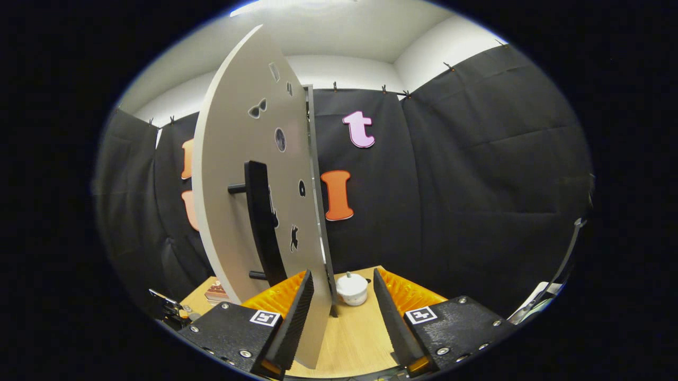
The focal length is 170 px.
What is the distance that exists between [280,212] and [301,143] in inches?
8.31

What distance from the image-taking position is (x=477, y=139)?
23.00 inches

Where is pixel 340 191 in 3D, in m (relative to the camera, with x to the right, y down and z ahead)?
(0.006, -0.020, 0.874)

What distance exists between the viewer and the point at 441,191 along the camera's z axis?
2.803 ft

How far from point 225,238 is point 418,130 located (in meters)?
1.139

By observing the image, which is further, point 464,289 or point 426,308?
point 464,289

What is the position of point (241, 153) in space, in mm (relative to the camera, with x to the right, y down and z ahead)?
(-100, -47, 147)

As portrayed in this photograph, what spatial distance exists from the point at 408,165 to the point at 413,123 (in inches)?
13.59

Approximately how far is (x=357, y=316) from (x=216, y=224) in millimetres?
605

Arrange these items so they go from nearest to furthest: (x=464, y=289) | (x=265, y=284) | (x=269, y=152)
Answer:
(x=265, y=284) → (x=269, y=152) → (x=464, y=289)

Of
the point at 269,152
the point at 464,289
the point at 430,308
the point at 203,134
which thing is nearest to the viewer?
the point at 430,308

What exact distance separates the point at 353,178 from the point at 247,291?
81.6 cm

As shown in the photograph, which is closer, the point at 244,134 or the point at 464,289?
the point at 244,134

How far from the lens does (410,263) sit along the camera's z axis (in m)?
0.942

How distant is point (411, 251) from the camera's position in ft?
3.089

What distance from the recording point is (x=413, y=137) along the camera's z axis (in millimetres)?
974

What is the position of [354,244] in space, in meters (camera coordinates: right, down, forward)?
(0.081, 0.309, 0.884)

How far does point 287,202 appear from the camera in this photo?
26.4 cm

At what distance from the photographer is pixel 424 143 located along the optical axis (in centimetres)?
92.1

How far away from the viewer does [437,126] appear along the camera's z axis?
798 millimetres

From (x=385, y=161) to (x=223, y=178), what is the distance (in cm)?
90.1

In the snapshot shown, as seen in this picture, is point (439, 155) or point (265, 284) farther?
point (439, 155)

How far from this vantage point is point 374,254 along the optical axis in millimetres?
901
